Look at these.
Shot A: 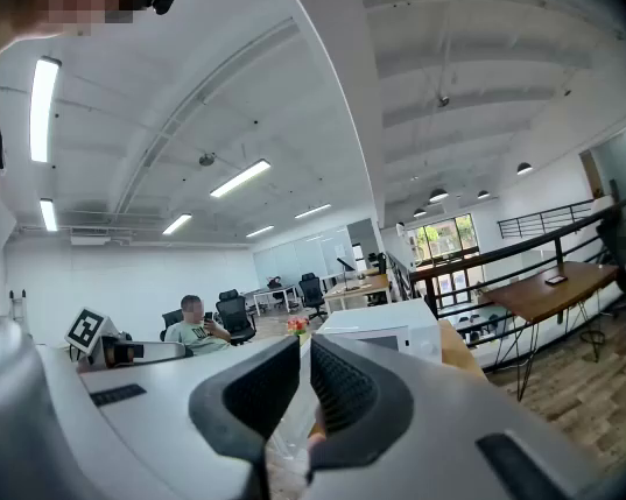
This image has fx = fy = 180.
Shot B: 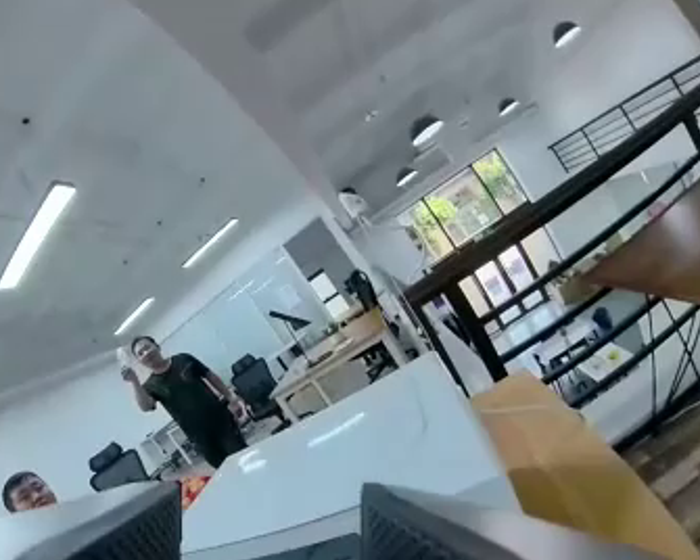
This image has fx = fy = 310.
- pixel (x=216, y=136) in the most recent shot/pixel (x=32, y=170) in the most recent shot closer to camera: pixel (x=32, y=170) in the most recent shot
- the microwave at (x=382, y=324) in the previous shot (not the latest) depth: 0.6 m
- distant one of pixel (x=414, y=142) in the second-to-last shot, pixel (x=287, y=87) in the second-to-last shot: pixel (x=414, y=142) in the second-to-last shot
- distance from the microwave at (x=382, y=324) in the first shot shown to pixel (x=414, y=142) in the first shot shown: 4.2 m
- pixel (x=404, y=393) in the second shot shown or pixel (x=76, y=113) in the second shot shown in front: pixel (x=404, y=393) in the second shot shown
